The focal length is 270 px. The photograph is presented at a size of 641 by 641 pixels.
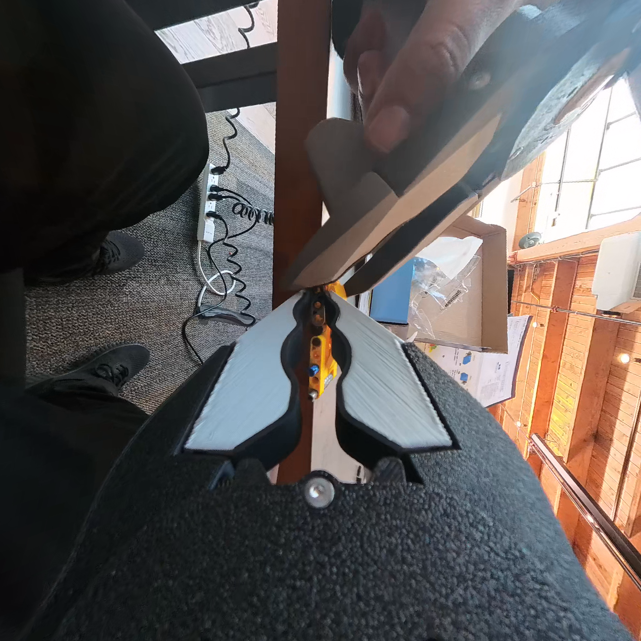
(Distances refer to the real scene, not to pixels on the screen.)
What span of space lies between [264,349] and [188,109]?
0.254 metres

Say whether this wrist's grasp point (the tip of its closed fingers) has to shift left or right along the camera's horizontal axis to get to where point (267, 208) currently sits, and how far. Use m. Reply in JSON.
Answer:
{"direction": "left", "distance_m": 0.273}

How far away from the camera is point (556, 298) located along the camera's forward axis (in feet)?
15.915

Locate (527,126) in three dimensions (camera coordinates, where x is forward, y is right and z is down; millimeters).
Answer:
(99, 76, -71)

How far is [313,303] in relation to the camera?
0.471 feet

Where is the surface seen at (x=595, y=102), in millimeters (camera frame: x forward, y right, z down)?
(4917, 5020, -3989)

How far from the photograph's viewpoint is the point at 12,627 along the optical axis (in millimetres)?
102

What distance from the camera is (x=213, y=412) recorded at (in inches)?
2.81

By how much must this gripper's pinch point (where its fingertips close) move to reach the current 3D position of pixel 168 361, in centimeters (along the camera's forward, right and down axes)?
(73.5, -50.1, 14.9)

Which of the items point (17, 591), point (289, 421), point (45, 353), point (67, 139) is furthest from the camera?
point (45, 353)

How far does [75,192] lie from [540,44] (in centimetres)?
23.8

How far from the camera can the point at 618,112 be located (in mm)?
4816

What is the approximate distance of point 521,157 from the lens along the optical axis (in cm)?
12.6

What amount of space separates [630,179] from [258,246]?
661.1 centimetres

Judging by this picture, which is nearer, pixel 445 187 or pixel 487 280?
pixel 445 187

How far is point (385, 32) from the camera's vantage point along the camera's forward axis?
0.345 ft

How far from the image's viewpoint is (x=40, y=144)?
14.4 cm

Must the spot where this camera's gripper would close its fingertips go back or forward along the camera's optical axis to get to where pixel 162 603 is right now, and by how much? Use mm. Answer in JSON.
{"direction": "back", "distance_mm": 114}

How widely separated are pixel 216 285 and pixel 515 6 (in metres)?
1.096

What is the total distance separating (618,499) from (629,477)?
0.374 meters

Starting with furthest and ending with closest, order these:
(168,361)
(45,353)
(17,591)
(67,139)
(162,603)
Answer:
1. (168,361)
2. (45,353)
3. (67,139)
4. (17,591)
5. (162,603)

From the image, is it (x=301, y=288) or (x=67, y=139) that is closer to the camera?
(x=301, y=288)

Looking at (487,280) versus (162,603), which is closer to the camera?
(162,603)

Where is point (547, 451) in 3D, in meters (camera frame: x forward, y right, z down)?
(4.329, 3.651, 2.114)

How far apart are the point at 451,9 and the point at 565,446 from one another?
20.896 ft

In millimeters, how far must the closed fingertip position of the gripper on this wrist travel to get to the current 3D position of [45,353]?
739

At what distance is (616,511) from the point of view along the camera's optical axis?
3404mm
